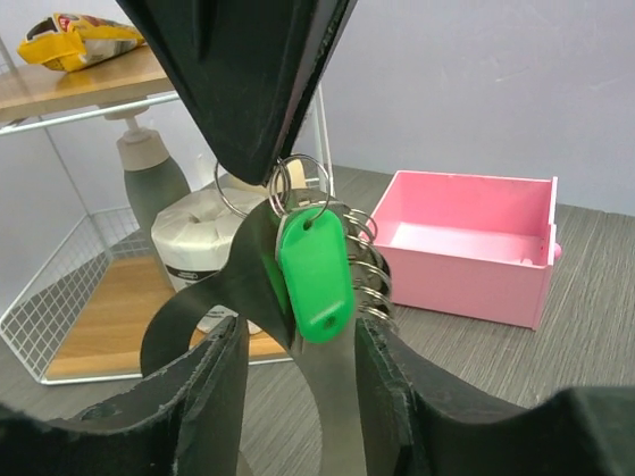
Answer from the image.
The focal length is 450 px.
Q1. To get to the tag in this view, which way must the pink bin @ column 467, row 243 slide, left or right? Answer in JSON.
A1. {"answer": "left"}

Q2. If the robot picked up the tag and carried it to the pink bin @ column 467, row 243, would that object end up farther from the camera or closer to it than where it started? Answer in JSON.
A2. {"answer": "farther"}

Q3. Is the width of the tag too great for fingers that open to 3cm? Answer in JSON.
A3. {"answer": false}

